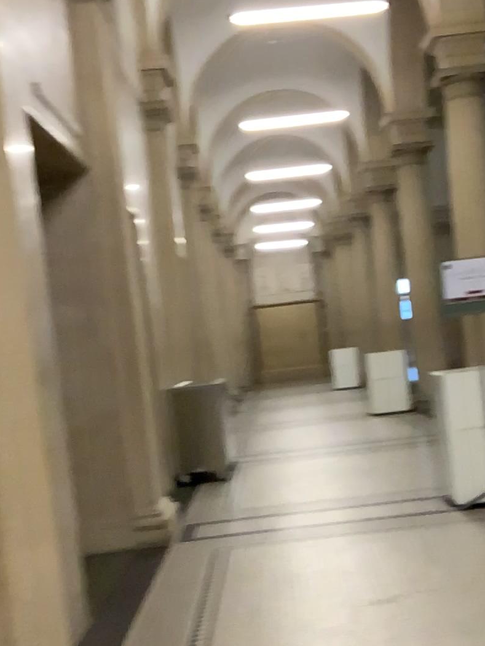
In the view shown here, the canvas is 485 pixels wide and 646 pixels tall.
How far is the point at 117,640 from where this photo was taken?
4700 mm

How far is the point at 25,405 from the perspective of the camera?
10.1 ft

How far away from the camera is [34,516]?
9.97 ft

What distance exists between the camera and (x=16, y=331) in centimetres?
300
